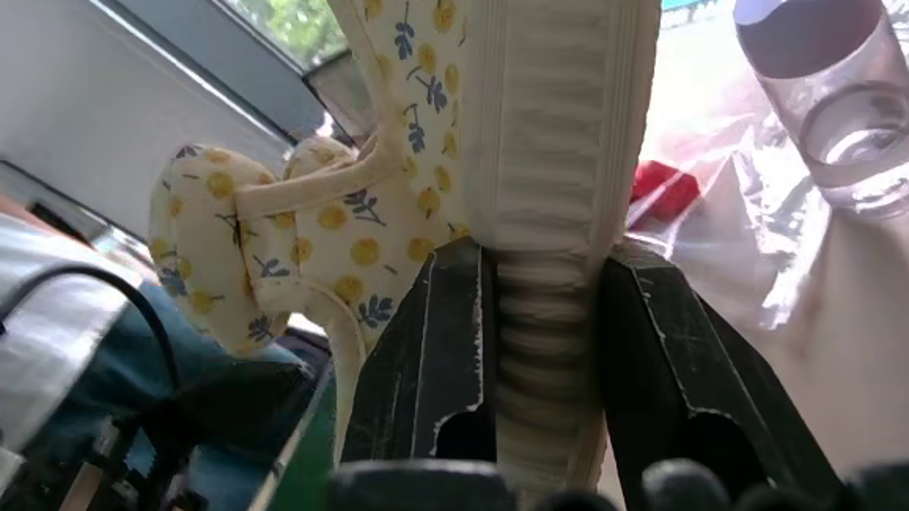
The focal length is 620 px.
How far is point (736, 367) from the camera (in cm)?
6.6
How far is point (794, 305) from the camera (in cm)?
31.2
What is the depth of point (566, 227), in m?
0.084
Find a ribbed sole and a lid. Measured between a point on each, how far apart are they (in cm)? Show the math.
Ribbed sole: at (563, 24), depth ≈ 8.2 cm
Lid: at (809, 7), depth ≈ 26.7 cm
Offset across the image ≈ 14.4 cm
Depth offset = 26.7 - 8.2 = 18.5 cm
Straight-line distance = √(offset across the image² + depth offset²) = √(14.4² + 18.5²) = 23.4 cm
